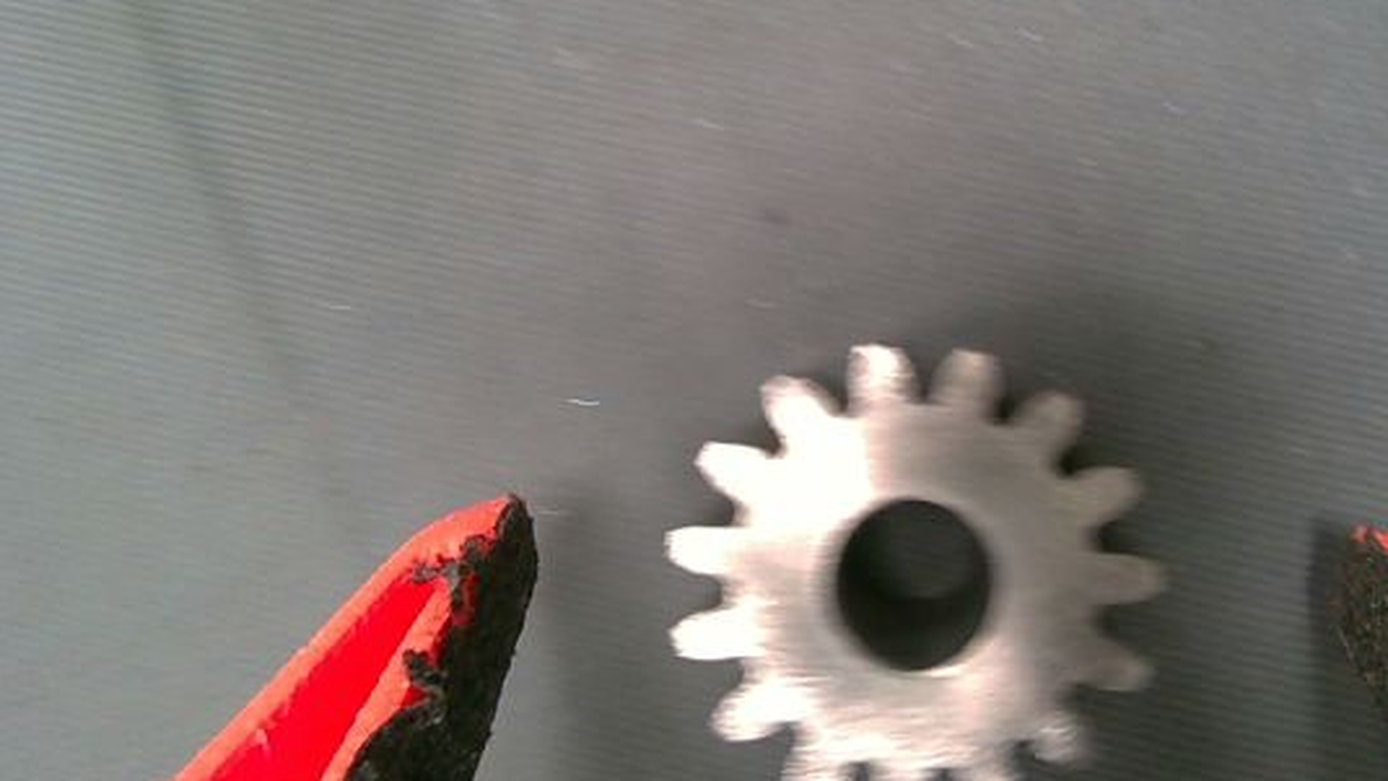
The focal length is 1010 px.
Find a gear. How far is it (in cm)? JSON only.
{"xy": [958, 714], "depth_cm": 8.7}
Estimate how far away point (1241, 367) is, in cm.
10.7
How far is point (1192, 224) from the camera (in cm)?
10.8
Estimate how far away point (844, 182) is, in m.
0.110
